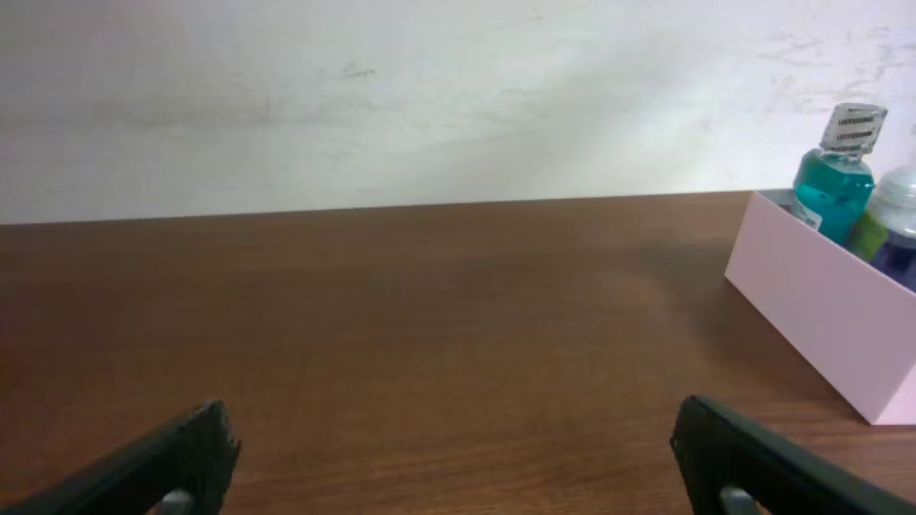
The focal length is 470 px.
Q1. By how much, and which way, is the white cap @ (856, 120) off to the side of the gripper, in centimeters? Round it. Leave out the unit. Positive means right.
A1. +30

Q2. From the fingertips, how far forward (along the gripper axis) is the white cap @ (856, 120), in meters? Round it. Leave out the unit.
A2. 0.28

